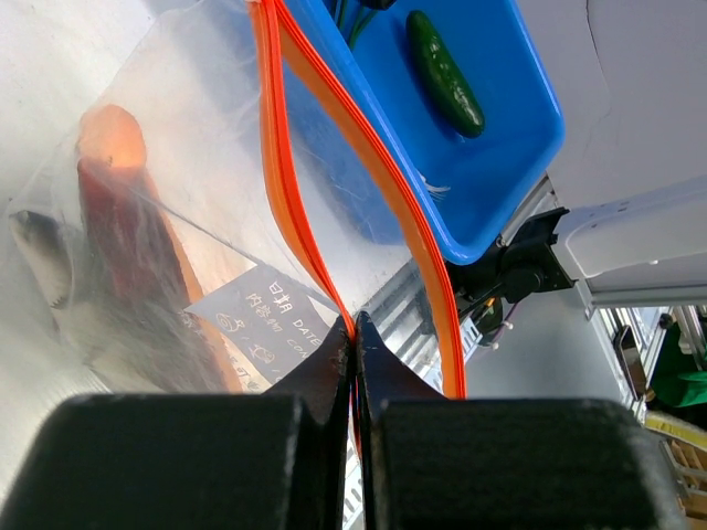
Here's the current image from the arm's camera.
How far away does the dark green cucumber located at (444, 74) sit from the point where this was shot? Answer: Approx. 54.4 cm
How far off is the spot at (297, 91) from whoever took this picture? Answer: Approx. 40.7 cm
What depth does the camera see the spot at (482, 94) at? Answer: Approx. 57.1 cm
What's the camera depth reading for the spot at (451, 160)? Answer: Approx. 56.7 cm
